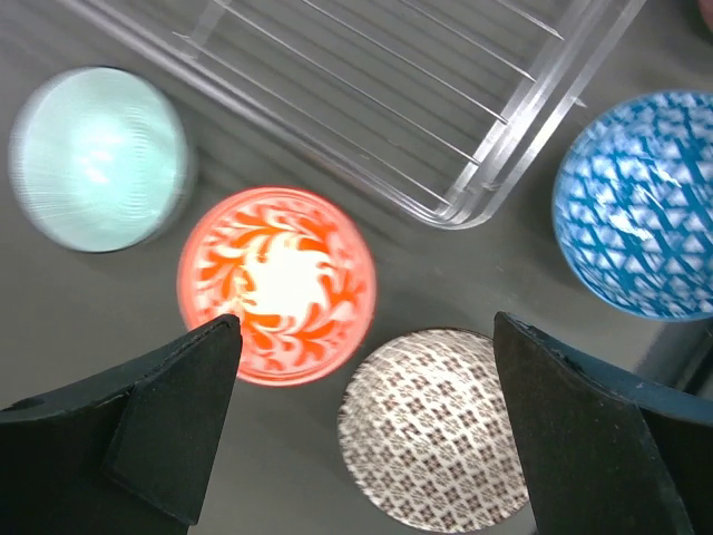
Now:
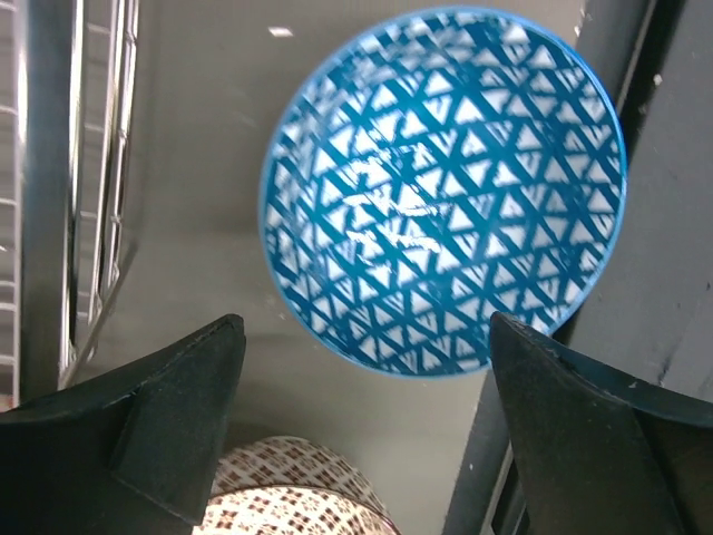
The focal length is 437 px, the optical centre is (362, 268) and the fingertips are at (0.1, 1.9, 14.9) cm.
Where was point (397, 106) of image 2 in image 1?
[637, 157]
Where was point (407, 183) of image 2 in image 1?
[624, 209]
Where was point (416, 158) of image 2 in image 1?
[636, 195]
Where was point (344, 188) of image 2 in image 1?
[585, 195]
